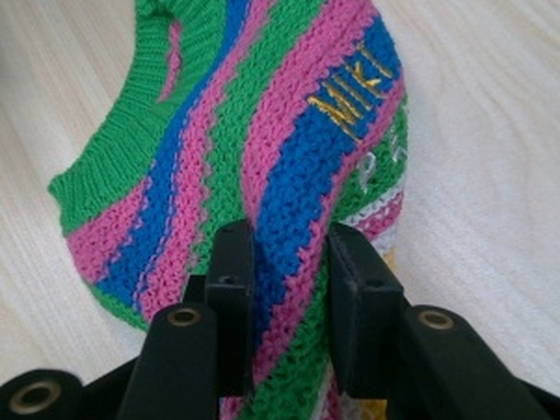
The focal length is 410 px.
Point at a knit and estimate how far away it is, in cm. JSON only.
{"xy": [252, 132], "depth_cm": 9.9}
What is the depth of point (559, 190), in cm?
12.8
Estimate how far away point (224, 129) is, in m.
0.11
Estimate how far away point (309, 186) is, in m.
0.09
